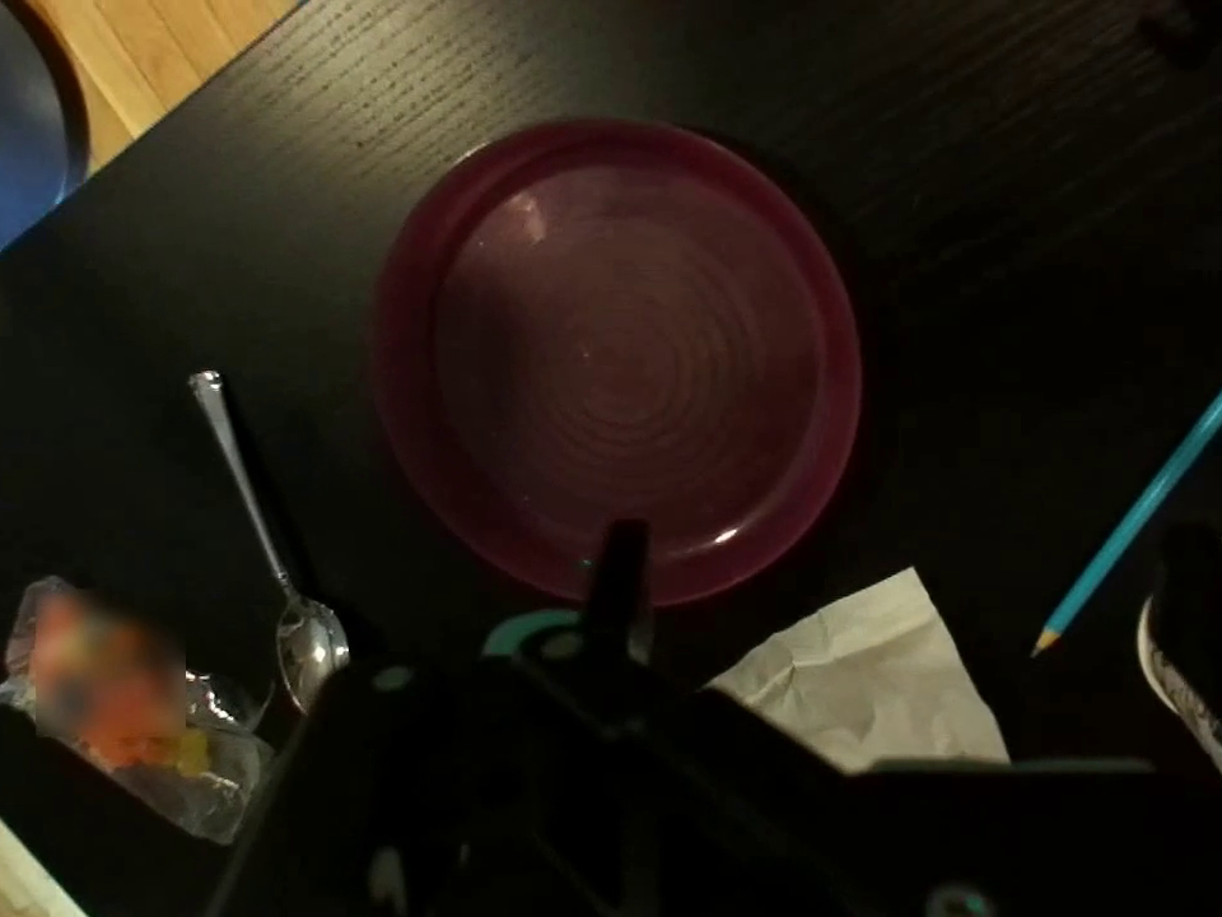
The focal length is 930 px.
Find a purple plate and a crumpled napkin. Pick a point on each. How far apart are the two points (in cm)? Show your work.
Purple plate: pixel (620, 358), depth ≈ 36.0 cm
Crumpled napkin: pixel (881, 675), depth ≈ 38.2 cm
Difference in the image plane ≈ 16.5 cm
Depth difference = 38.2 - 36.0 = 2.2 cm
Total distance = √(difference in the image plane² + depth difference²) = √(16.5² + 2.2²) = 16.6 cm
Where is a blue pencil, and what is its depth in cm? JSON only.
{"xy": [1185, 460], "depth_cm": 33.7}
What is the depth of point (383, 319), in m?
0.358
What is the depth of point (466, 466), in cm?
38.2
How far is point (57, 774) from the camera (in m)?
0.498
